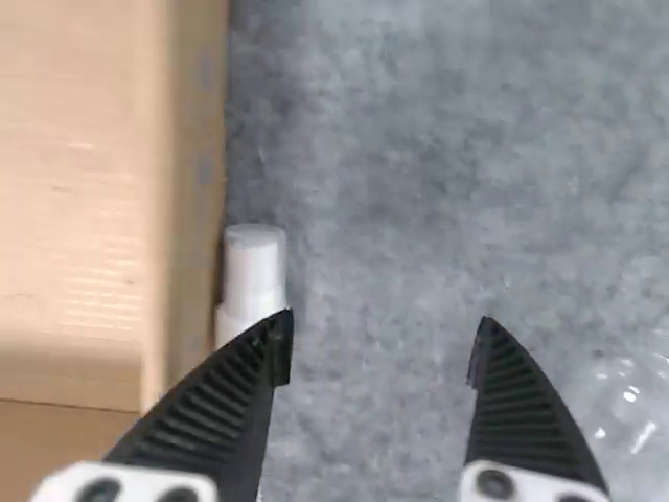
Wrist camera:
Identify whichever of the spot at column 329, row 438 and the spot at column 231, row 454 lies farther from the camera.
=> The spot at column 329, row 438.
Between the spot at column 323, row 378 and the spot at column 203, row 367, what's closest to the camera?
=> The spot at column 203, row 367.
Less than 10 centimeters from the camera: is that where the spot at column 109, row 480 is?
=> Yes.
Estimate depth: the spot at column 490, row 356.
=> 11.0 centimeters.
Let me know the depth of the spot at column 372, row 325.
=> 15.1 centimeters.
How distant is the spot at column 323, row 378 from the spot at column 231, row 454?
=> 7.4 centimeters.
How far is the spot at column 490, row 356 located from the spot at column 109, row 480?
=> 8.0 centimeters.
